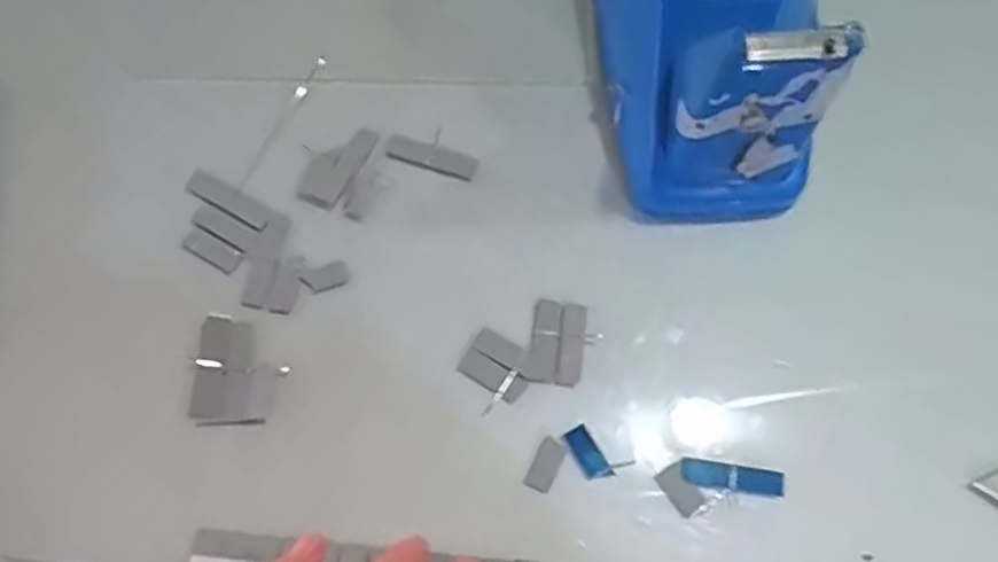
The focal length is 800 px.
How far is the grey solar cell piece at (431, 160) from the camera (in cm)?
34.0
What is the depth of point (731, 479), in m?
0.30
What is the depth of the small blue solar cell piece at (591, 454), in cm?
30.4
